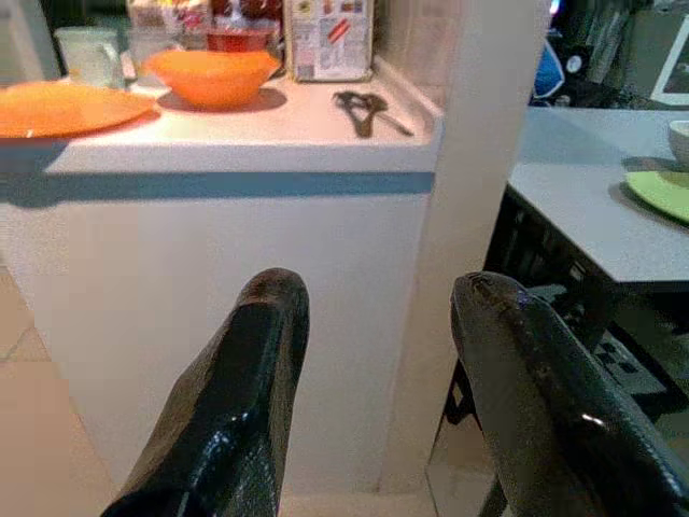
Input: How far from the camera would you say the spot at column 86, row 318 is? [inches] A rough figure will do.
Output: 24
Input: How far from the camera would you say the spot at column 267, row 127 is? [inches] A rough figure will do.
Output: 21
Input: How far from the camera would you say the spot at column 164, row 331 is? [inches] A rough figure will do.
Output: 25
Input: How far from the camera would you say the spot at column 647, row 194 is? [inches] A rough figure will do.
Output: 24
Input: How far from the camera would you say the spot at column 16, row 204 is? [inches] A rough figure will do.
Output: 20
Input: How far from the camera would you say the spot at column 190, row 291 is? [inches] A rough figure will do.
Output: 24
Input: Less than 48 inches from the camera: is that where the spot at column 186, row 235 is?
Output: yes
